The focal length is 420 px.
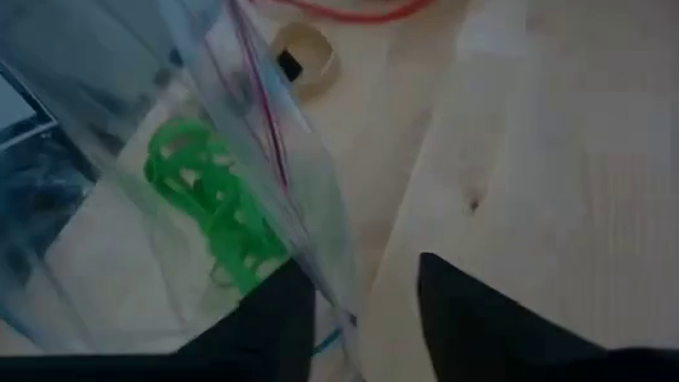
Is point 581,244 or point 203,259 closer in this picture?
point 581,244

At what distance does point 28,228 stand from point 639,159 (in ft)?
1.209

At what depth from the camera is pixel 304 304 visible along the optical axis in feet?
0.269

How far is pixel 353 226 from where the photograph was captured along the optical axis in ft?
0.753

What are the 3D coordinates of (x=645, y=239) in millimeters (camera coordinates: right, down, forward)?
(146, 23, 201)

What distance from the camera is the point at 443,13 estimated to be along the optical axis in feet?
1.038

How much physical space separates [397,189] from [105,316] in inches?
7.02

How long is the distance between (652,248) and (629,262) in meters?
0.014

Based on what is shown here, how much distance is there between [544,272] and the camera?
0.200 metres

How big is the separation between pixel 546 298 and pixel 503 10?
0.704ft

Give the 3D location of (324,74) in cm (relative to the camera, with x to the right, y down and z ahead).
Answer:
(-1.1, -8.2, 29.5)

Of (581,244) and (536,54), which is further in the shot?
(536,54)

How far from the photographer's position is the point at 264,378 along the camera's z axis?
0.054 m

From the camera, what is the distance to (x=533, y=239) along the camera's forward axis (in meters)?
0.210

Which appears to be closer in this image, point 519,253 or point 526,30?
point 519,253

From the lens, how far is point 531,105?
0.841 ft

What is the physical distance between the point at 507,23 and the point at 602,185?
14.2cm

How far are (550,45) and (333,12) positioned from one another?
162 mm

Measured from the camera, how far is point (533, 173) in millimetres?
230

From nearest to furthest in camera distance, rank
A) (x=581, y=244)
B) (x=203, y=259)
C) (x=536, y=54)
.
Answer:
(x=581, y=244) < (x=203, y=259) < (x=536, y=54)

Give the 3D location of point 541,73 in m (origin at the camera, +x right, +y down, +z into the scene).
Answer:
(0.128, -0.075, 0.269)

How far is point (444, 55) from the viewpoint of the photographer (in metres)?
0.292

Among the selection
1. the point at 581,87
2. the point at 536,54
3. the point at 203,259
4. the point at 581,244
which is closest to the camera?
the point at 581,244
